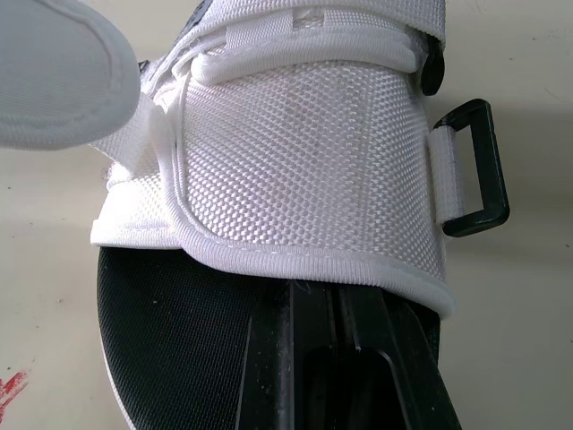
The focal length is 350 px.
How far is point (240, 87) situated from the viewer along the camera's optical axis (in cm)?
8.8

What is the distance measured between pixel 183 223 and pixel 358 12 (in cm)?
6.6

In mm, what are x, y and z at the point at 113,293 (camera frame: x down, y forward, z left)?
(23, 103, 51)

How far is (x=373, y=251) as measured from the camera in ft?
0.23

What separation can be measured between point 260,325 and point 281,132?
0.04m

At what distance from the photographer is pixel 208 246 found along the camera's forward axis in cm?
7.6

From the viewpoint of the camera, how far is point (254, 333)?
6.1 centimetres

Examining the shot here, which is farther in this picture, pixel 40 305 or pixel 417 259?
pixel 40 305

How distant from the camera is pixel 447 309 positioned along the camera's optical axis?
0.08 m

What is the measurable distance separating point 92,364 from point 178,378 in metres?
0.03

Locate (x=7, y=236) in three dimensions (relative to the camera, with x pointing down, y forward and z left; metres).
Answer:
(0.008, 0.130, 0.105)

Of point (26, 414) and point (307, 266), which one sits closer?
point (307, 266)

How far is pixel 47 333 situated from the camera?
10.6cm

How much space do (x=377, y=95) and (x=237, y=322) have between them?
2.58 inches

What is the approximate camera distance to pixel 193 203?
0.267ft

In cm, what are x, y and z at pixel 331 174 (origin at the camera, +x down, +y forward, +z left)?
(-0.9, 7.5, -0.9)

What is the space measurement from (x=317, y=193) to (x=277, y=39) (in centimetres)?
4.0

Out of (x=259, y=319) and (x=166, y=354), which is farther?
(x=166, y=354)

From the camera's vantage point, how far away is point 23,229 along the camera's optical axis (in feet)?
0.43

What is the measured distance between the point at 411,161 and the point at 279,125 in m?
0.03

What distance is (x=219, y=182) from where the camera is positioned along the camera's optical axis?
0.264 ft
